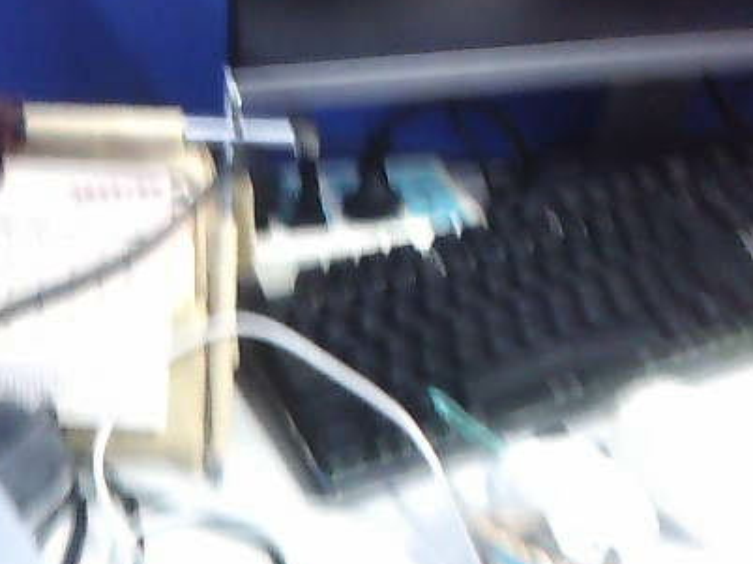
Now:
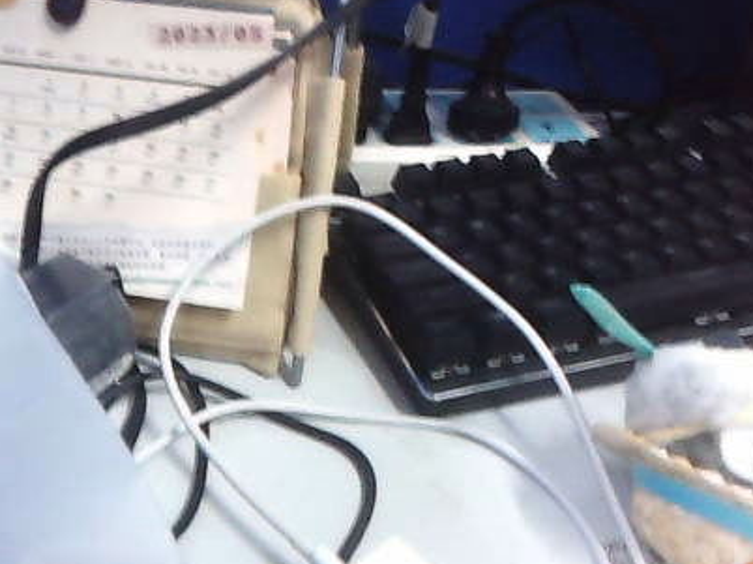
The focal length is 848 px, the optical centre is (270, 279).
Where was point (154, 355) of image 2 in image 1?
[90, 474]
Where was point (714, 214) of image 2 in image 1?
[569, 291]
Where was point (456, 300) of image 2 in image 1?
[349, 399]
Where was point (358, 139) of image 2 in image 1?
[262, 235]
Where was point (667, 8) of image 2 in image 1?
hidden
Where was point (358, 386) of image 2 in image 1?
[272, 480]
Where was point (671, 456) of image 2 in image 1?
[517, 543]
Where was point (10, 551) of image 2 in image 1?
out of view
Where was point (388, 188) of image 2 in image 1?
[291, 287]
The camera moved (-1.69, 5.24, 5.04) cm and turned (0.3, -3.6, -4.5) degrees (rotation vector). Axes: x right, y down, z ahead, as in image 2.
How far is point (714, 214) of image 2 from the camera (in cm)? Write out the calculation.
Match in image 1: (569, 291)
Lens distortion: small
Without the rotation = (569, 291) rotated by (-0.3, 3.6, 4.5) degrees = (628, 322)
Parallax in y = 322 − 214 = 108 px
Pixels from centre = 322 − 279 = 43 px
Depth = (focal length × move down − pixels from centre × move ahead) ÷ parallax = (848 × 5.24 − 43 × 5.04) ÷ 108 = (4443.52 − 216.72) ÷ 108 = 4226.8 ÷ 108 = 39.1 cm
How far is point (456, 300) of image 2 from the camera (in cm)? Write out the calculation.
Match in image 1: (349, 399)
Lens distortion: small
Without the rotation = (349, 399) rotated by (-0.3, 3.6, 4.5) degrees = (393, 412)
Parallax in y = 412 − 300 = 112 px
Pixels from centre = 412 − 279 = 133 px
Depth = (focal length × move down − pixels from centre × move ahead) ÷ parallax = (848 × 5.24 − 133 × 5.04) ÷ 112 = (4443.52 − 670.32) ÷ 112 = 3773.2 ÷ 112 = 33.7 cm
